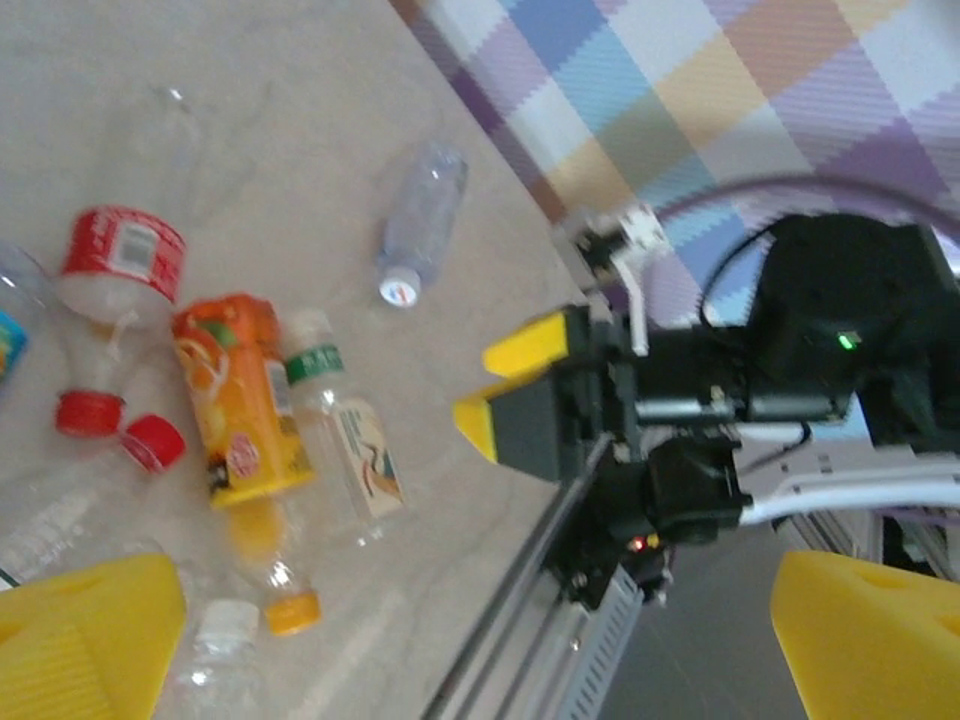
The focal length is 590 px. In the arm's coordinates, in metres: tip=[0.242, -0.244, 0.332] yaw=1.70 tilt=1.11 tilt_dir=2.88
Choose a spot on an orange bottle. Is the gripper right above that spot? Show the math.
Orange bottle: pixel (261, 476)
Spot straight below the gripper: (111, 664)
Offset right in the picture ≈ 0.042 m
Offset up in the picture ≈ 0.095 m
Picture right, in the arm's axes = (cos(yaw), sin(yaw)) = (cos(1.70), sin(1.70)) = (-0.129, 0.992)
Picture up, in the arm's axes = (-sin(yaw), cos(yaw)) = (-0.992, -0.129)
Move = offset right × picture right + offset up × picture up = 0.042 × (-0.129, 0.992) + 0.095 × (-0.992, -0.129) = (-0.100, 0.029) m
Goal = tip + move = (0.242, -0.244) + (-0.100, 0.029) = (0.142, -0.215) m
Distance to move = √((-0.100)² + 0.029²) = 0.104 m
Lined up (within 0.02 m)? 0.104 ≥ 0.02, so no
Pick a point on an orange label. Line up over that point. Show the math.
Orange label: pixel (228, 336)
Spot straight below the gripper: (111, 664)
Offset right in the picture ≈ 0.006 m
Offset up in the picture ≈ 0.173 m
Picture right, in the arm's axes = (cos(yaw), sin(yaw)) = (cos(1.70), sin(1.70)) = (-0.129, 0.992)
Picture up, in the arm's axes = (-sin(yaw), cos(yaw)) = (-0.992, -0.129)
Move = offset right × picture right + offset up × picture up = 0.006 × (-0.129, 0.992) + 0.173 × (-0.992, -0.129) = (-0.172, -0.016) m
Goal = tip + move = (0.242, -0.244) + (-0.172, -0.016) = (0.070, -0.260) m
Distance to move = √((-0.172)² + (-0.016)²) = 0.173 m
Already lined up (within 0.02 m)? 0.173 ≥ 0.02, so no
